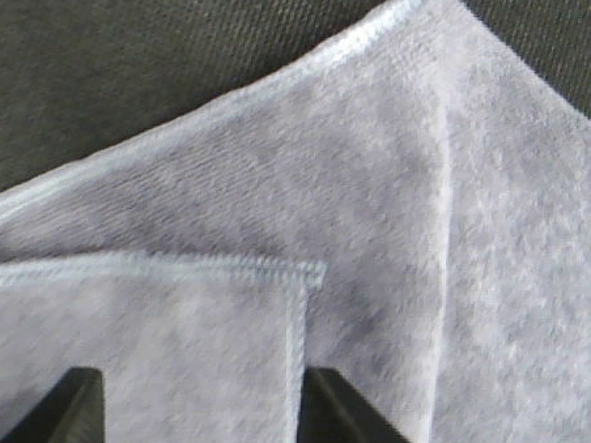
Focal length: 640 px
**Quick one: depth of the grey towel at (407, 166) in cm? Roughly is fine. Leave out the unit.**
16

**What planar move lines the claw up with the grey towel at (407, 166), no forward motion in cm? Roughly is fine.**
5 to the right; 3 up

